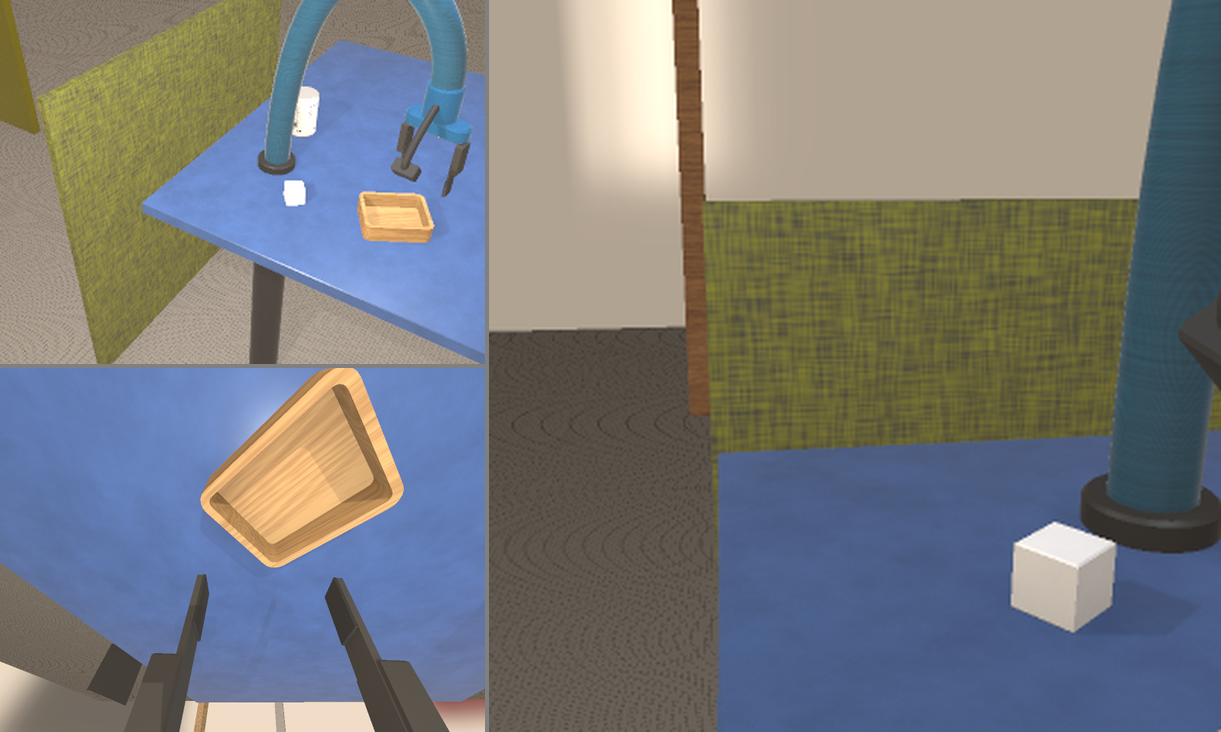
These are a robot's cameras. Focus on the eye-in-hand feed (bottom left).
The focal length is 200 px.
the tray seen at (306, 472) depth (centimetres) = 18.1
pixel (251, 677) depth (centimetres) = 55.6
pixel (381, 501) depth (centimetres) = 16.6
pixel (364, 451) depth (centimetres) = 15.9
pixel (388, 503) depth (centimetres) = 16.3
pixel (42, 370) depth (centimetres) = 14.5
